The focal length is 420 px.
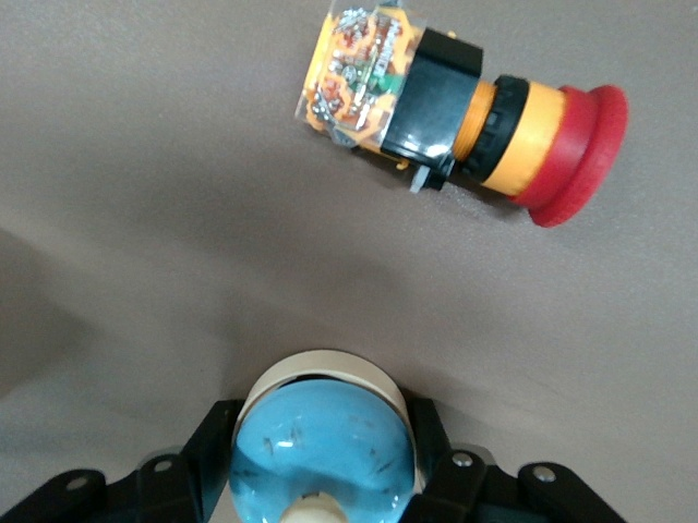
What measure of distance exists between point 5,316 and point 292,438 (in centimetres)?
11.2

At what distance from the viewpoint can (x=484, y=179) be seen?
0.366 ft

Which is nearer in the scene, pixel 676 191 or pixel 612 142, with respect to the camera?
pixel 612 142

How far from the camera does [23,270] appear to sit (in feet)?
0.470

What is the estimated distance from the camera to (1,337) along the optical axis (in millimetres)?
149

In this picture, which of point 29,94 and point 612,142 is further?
point 29,94

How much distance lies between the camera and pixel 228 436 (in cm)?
14.4

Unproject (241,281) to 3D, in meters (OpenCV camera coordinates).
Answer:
(-0.037, 0.006, 0.142)

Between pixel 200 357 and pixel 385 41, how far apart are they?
116 millimetres

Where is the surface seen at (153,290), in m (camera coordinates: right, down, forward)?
(-0.068, 0.009, 0.143)

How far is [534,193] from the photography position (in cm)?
10.7

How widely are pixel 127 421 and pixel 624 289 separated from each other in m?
0.180

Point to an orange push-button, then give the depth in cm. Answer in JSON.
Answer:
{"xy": [459, 110], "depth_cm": 10.1}

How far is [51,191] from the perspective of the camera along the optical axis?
0.137 m

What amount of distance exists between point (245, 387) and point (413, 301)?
67 mm

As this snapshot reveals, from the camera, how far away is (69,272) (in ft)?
0.468

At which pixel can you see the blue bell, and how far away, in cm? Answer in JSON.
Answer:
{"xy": [321, 452], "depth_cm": 11.9}

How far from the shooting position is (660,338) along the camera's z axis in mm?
141

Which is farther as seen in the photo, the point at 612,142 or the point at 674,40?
the point at 674,40
